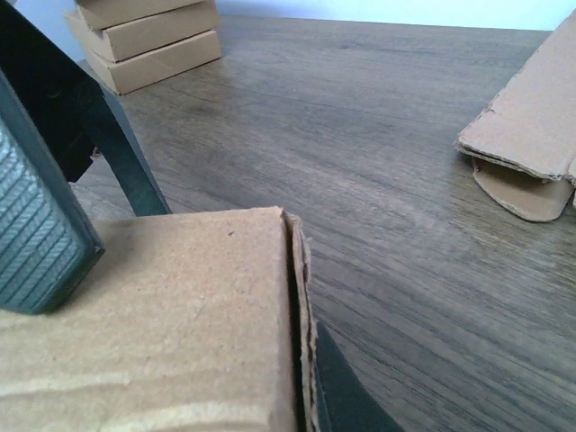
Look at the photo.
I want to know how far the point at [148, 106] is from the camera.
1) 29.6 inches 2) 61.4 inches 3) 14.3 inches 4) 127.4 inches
3)
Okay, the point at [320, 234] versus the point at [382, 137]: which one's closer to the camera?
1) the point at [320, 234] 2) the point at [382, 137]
1)
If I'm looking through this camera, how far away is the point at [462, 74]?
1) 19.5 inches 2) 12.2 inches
2)
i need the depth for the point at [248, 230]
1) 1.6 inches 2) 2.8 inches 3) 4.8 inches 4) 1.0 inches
2)
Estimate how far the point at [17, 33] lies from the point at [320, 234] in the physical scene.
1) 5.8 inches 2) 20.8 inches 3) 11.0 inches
1)
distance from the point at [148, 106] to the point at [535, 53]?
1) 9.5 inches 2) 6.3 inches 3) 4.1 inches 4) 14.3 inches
4)
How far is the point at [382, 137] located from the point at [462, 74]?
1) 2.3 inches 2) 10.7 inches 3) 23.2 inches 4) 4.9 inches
4)
